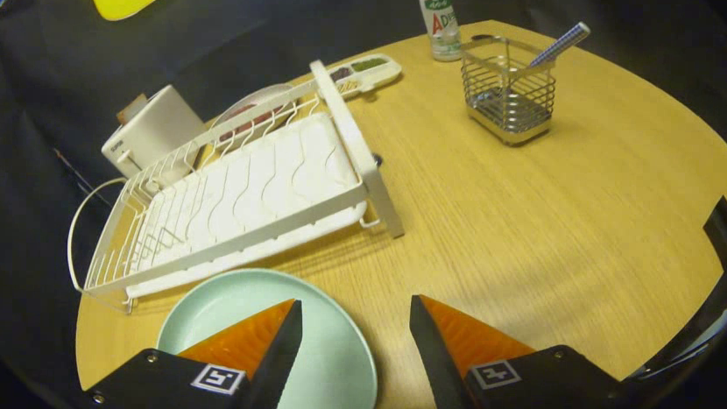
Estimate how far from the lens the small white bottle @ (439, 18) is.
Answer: 0.365 meters
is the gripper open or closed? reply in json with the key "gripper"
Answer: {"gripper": "open"}
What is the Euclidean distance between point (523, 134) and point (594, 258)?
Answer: 0.157 meters
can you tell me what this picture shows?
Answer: a gripper with orange and black fingers is over a wooden table that has a white dish rack, a pale green plate, a toaster, a metal wire basket and a few other kitchen things on it.
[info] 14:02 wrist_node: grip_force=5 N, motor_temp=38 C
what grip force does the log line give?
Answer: 5 N
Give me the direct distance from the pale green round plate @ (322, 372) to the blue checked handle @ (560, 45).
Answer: 0.352 meters
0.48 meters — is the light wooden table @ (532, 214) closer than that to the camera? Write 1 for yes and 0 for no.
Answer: 1
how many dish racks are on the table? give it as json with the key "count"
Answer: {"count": 1}
